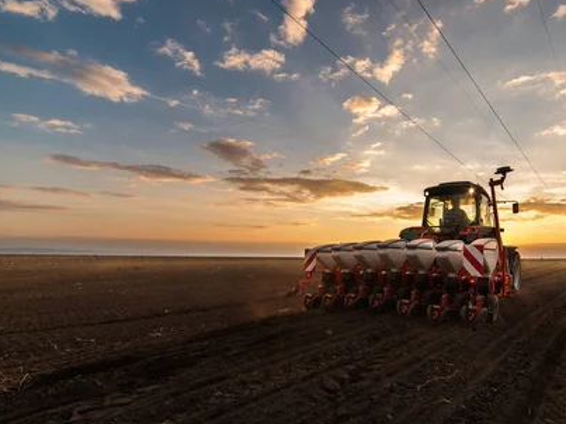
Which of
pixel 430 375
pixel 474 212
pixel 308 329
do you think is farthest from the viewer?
pixel 474 212

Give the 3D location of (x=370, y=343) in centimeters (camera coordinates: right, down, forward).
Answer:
(177, 266, 652)

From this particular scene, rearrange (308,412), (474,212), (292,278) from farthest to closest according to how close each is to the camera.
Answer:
1. (292,278)
2. (474,212)
3. (308,412)

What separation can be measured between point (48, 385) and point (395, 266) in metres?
7.48

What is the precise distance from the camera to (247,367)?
5.52 metres

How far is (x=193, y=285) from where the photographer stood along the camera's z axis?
20142 mm

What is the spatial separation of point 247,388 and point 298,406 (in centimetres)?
92

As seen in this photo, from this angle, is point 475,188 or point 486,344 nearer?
point 486,344

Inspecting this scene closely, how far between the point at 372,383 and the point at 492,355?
2693 mm

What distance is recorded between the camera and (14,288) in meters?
18.7

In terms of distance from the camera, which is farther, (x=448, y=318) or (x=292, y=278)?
(x=292, y=278)

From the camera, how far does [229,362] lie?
579 cm

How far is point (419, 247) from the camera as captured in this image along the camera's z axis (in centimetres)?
845

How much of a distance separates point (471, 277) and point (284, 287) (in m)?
12.4

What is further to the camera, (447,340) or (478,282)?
(478,282)

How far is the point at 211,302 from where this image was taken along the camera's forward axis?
1330 cm

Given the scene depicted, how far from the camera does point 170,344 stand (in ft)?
23.8

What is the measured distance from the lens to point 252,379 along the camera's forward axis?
16.2 feet

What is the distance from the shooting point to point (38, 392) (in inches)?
201

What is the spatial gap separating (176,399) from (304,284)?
672 centimetres

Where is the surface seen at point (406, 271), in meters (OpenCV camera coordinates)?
(3.41, 1.67, 8.88)

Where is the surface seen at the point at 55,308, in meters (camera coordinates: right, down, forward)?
(-7.37, 3.31, 12.52)

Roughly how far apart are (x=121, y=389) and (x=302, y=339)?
11.0ft
